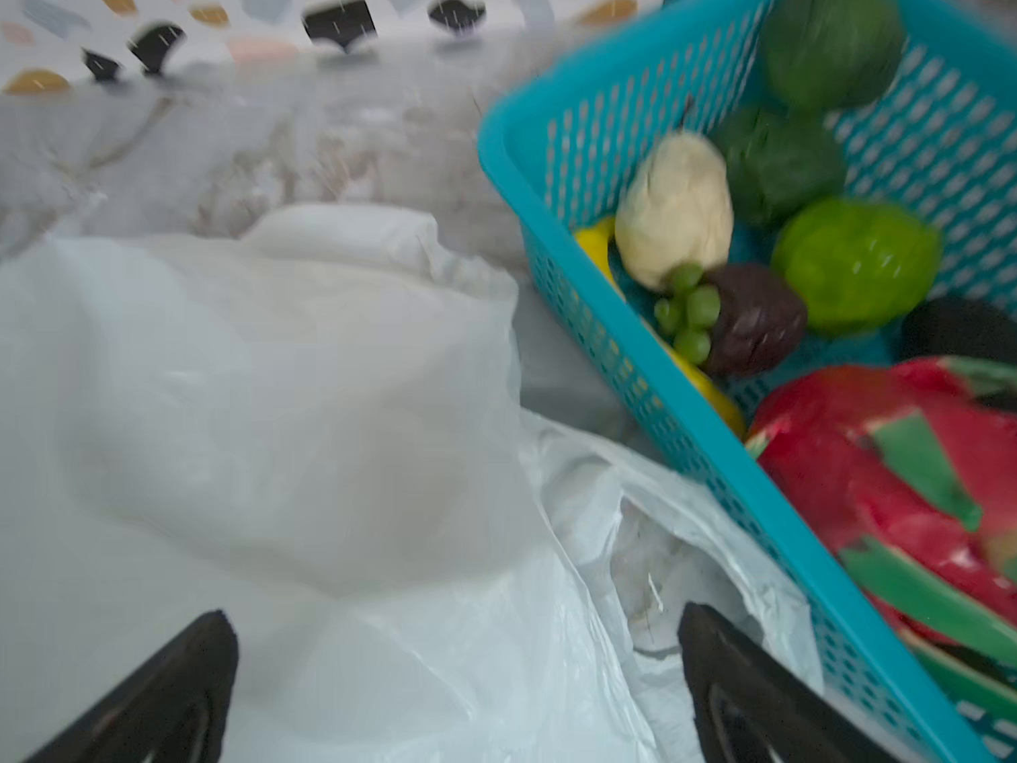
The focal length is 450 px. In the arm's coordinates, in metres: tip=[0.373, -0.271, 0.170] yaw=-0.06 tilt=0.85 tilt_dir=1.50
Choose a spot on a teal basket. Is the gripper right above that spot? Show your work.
Teal basket: at (979, 142)
Where the gripper would land: (451, 604)
Gap right in the picture ~ 0.280 m
Gap up in the picture ~ 0.209 m
Picture right, in the arm's axes = (cos(yaw), sin(yaw)) = (cos(-0.06), sin(-0.06)) = (0.998, -0.060)
Picture up, in the arm's axes = (-sin(yaw), cos(yaw)) = (0.060, 0.998)
Move = gap right * picture right + gap up * picture up = 0.280 * (0.998, -0.060) + 0.209 * (0.060, 0.998) = (0.292, 0.192) m
Target = tip + move = (0.373, -0.271) + (0.292, 0.192) = (0.665, -0.079) m
Distance to move = sqrt(0.292**2 + 0.192**2) = 0.349 m
Lined up (within 0.02 m)? 0.349 >= 0.02, so no
